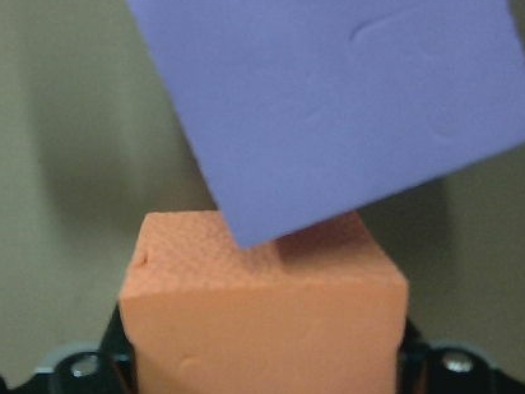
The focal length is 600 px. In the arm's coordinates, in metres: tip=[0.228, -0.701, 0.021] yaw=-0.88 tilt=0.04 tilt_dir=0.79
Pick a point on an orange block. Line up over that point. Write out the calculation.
Orange block: at (265, 343)
Where the gripper would land: (254, 308)
Offset right in the picture ≈ 0.000 m
Offset up in the picture ≈ 0.010 m (as if seen from straight overhead; perspective puts the point's pixel below the landing spot)
Picture right, in the arm's axes = (cos(yaw), sin(yaw)) = (cos(-0.88), sin(-0.88)) = (0.637, -0.771)
Picture up, in the arm's axes = (-sin(yaw), cos(yaw)) = (0.771, 0.637)
Move = offset right * picture right + offset up * picture up = 0.000 * (0.637, -0.771) + 0.010 * (0.771, 0.637) = (0.008, 0.006) m
New position = tip + move = (0.228, -0.701) + (0.008, 0.006) = (0.236, -0.695) m
Distance to move = sqrt(0.008^2 + 0.006^2) = 0.010 m
Lined up before the move (within 0.02 m)? 0.010 < 0.02, so yes
